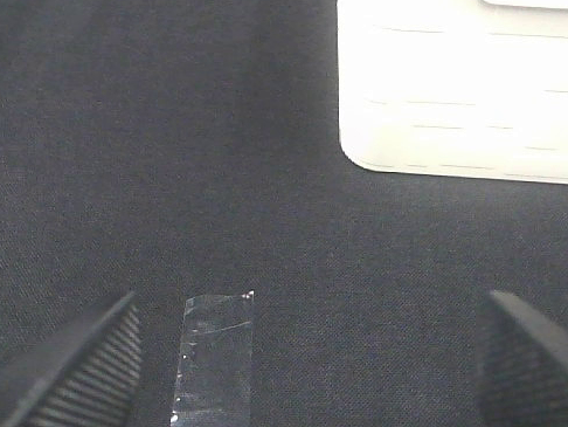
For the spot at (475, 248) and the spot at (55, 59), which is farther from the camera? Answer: spot at (55, 59)
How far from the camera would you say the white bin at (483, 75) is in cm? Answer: 33.5
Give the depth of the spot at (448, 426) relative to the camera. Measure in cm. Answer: 33.2
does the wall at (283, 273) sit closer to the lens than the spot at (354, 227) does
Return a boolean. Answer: no wall in this image
